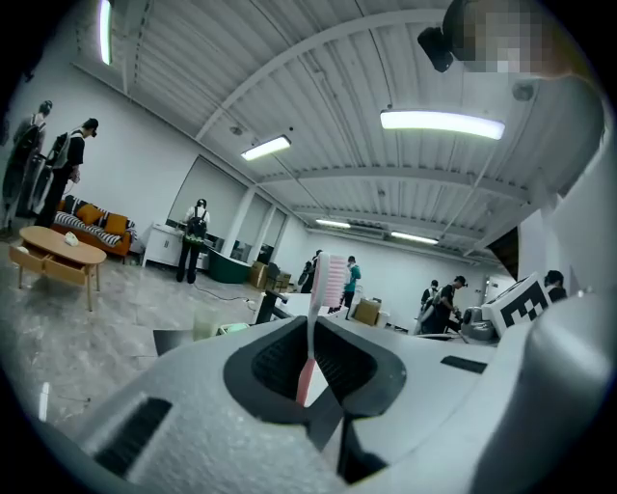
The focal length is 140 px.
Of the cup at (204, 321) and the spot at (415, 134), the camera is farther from the spot at (415, 134).
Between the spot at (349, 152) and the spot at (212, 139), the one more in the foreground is the spot at (349, 152).
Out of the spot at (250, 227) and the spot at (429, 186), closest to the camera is the spot at (429, 186).
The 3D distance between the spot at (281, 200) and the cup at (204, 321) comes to 4.59m.
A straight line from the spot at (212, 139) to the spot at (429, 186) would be 4.31m long.
